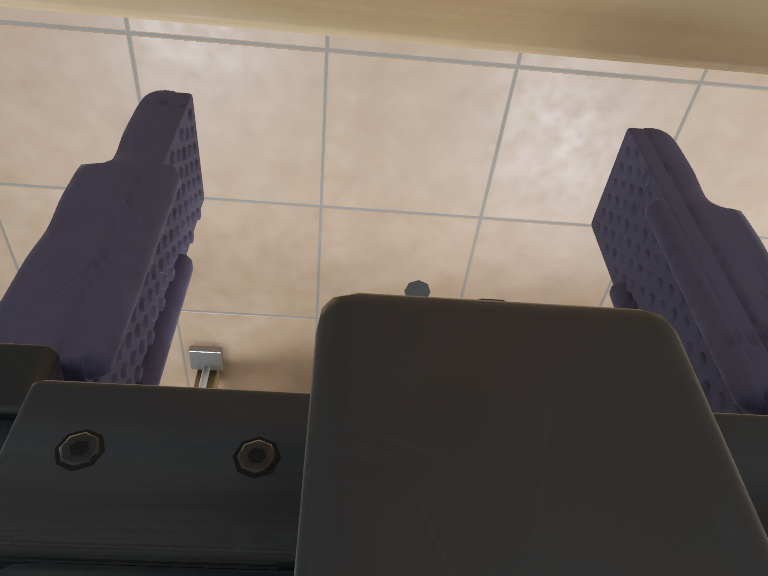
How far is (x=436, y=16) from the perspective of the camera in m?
0.242

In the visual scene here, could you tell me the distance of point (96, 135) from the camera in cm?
124.6

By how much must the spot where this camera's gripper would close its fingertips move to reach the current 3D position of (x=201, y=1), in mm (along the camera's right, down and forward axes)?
(-70, -73, 82)

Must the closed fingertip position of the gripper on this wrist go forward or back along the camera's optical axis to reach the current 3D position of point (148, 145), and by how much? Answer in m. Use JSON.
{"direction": "back", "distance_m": 0.030}

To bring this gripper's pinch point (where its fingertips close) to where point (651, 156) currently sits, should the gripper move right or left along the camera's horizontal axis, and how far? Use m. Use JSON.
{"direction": "right", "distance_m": 0.051}

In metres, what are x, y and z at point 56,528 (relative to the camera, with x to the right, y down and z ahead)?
(-0.030, 0.022, 0.062)

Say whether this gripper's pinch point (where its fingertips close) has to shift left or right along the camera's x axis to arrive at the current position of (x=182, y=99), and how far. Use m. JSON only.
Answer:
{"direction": "left", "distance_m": 0.048}

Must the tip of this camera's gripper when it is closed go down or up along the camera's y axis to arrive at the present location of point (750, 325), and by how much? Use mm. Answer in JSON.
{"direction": "down", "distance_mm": 35}

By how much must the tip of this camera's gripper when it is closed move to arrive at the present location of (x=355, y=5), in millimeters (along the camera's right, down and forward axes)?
(-16, -72, 83)

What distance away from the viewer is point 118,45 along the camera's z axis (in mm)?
1128

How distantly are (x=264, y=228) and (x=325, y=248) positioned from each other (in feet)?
0.447

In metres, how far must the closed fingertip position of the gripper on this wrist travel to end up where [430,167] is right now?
1.166

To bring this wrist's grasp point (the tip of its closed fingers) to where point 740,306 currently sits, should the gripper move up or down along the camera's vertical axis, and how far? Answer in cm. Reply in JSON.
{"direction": "down", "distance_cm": 3.2}

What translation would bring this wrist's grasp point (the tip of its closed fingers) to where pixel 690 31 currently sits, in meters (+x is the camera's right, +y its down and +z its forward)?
(0.107, -0.065, 0.091)

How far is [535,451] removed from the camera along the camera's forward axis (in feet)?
0.153

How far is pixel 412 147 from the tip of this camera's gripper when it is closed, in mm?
1140

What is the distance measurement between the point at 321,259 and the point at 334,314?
55.68 inches

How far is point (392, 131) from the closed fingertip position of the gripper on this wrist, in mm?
1121

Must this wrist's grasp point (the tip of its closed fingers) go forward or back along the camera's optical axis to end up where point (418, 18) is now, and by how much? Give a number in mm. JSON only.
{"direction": "forward", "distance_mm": 87}

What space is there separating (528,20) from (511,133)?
1.042m
